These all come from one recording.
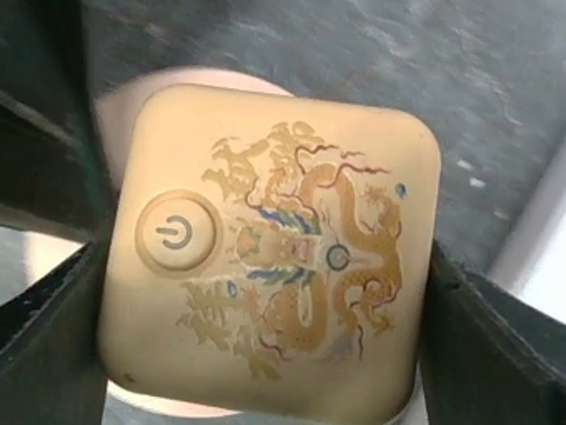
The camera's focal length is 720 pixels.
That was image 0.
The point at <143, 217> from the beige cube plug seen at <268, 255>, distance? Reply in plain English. It's about 0.022 m.
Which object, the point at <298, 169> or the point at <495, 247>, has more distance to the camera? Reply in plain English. The more distant is the point at <495, 247>.
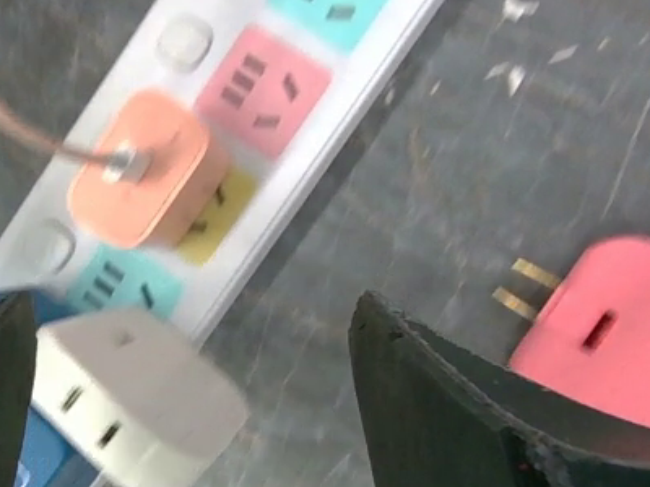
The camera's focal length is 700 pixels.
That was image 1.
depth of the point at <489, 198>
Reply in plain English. Estimated at 0.256 m.
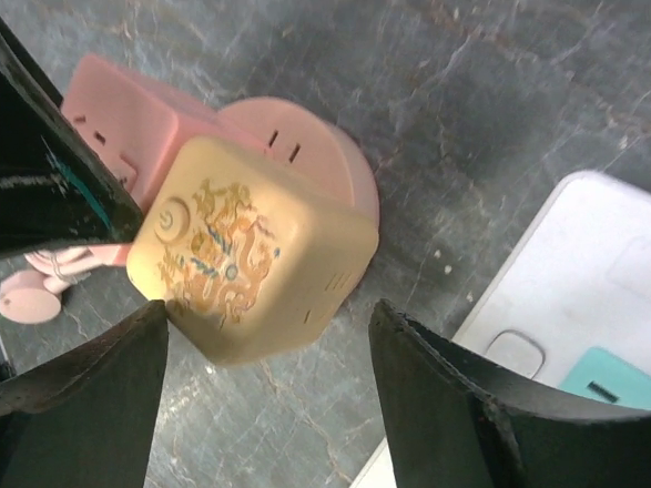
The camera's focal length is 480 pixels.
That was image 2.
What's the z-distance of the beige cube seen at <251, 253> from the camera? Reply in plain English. Depth: 0.134 m.
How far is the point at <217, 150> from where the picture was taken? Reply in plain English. Around 0.140 m.
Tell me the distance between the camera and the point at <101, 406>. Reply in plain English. The point at <101, 406> sits about 0.086 m away.
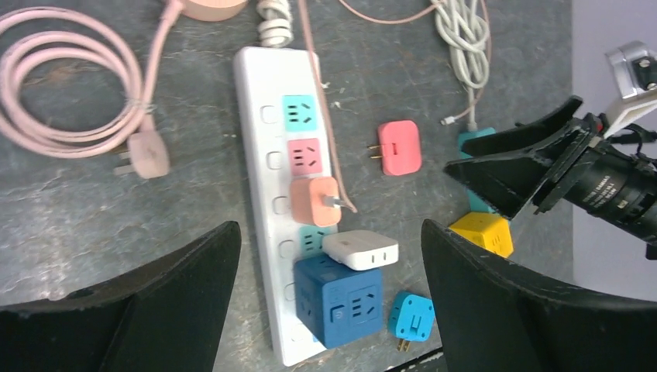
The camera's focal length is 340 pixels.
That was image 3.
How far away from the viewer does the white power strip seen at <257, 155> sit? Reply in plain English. 0.299 m or so.
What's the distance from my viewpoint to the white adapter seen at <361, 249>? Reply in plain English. Somewhere near 0.288 m.
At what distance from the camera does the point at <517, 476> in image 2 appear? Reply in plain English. Approximately 0.062 m.
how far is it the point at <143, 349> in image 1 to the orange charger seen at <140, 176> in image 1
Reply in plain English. 0.052 m or so.
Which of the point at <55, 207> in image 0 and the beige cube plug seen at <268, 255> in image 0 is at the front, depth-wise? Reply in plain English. I'd say the beige cube plug seen at <268, 255> in image 0.
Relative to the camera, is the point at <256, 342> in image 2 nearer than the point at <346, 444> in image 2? Yes
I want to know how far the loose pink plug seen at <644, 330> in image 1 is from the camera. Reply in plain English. 0.239 m, roughly.
